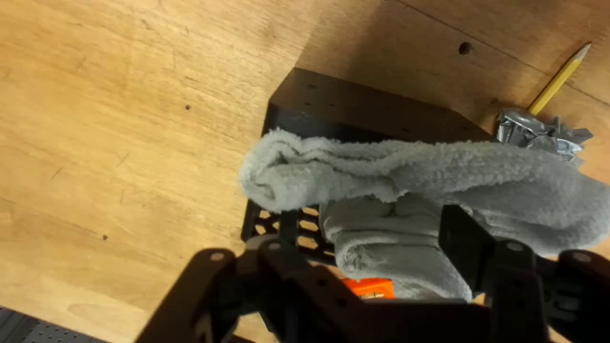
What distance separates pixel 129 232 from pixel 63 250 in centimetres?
8.0

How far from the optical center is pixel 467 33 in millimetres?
260

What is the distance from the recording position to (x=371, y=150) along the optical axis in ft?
0.503

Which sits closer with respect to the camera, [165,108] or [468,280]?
[468,280]

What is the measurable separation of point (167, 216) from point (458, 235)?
10.97 inches

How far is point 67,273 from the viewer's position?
1.239 ft

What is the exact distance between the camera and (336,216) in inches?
7.89

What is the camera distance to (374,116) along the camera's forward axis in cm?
18.4

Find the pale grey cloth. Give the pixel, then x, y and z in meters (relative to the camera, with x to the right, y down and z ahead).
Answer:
(428, 171), at (0.052, -0.001, 0.147)

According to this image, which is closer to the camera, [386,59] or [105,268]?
[386,59]

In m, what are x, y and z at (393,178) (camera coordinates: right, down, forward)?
(0.039, 0.002, 0.158)

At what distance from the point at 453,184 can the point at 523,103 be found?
18.2 centimetres

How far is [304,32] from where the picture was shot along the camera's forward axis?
267mm

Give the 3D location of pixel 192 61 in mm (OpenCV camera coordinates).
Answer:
(-91, -90, 280)

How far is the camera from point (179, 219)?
0.342 meters

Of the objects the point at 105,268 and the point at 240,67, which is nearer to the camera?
the point at 240,67

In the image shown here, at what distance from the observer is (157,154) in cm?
31.5

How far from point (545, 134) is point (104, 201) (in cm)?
38.4
